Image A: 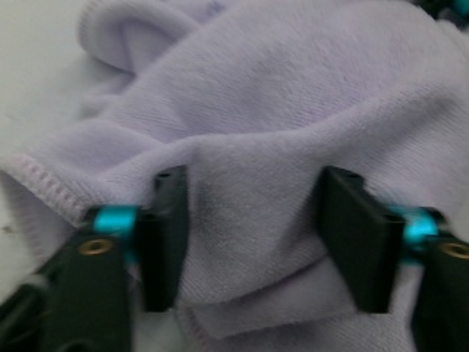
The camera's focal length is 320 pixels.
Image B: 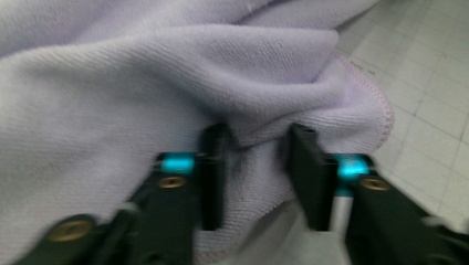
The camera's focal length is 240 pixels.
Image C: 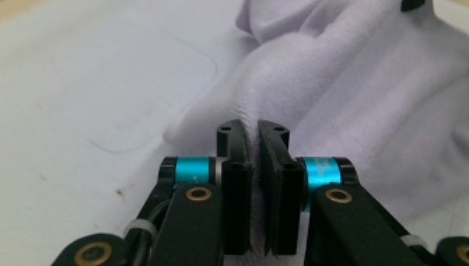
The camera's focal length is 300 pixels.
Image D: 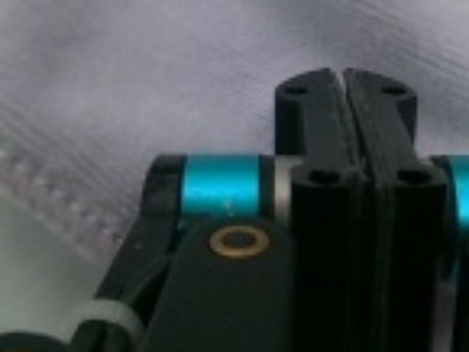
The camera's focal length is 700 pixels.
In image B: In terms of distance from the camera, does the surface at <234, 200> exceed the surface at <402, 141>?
no
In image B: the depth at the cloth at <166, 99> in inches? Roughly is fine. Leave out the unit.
4
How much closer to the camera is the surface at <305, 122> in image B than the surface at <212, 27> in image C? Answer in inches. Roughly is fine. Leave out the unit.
10
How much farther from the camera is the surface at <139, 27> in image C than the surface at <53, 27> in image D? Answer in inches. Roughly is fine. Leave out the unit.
9
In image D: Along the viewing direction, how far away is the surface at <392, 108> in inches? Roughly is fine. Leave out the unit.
4
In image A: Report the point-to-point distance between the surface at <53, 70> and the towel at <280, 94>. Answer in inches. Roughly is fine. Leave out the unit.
5
